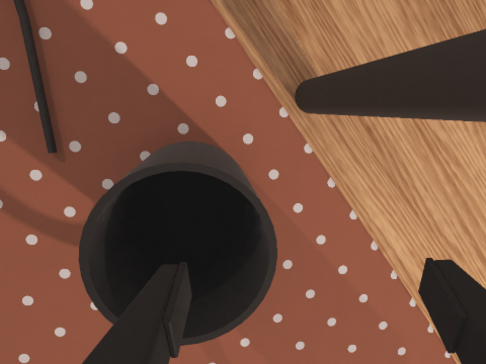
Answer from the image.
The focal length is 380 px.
What depth does the camera see the mug at in mm? Format: JSON
Answer:
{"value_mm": 222}
Report the horizontal and vertical correction that brings the gripper in line with the surface at 3,309. Use mm. Format: JSON Use signs: + is right and up.
Answer:
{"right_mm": -164, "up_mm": -93}
Estimate how far from the lens the surface at 3,309 is. Use mm. Format: JSON
Answer:
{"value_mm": 218}
How big is the sideways gap from the hand to the mug, and which way in mm? Format: JSON Use signs: + is right.
Answer:
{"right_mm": -60}
